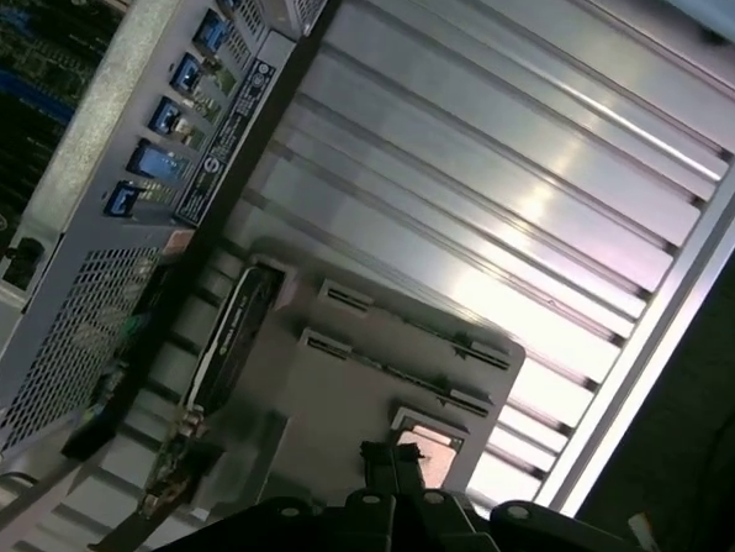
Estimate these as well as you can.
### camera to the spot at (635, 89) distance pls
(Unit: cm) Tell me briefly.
35.3 centimeters from the camera.

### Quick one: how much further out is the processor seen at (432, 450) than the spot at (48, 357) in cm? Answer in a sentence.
The processor seen at (432, 450) is 11.8 centimeters farther back.

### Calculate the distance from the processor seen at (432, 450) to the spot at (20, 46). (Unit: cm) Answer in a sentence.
That's roughly 39.5 centimeters.

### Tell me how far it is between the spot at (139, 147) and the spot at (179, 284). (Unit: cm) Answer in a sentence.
They're about 15.2 centimeters apart.

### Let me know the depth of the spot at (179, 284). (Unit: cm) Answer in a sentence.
I'd estimate 33.7 centimeters.

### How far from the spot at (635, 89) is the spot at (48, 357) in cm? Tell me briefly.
About 41.0 centimeters, straight-line.

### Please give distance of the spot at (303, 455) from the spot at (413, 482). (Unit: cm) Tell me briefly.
Best guess: 25.9 centimeters.

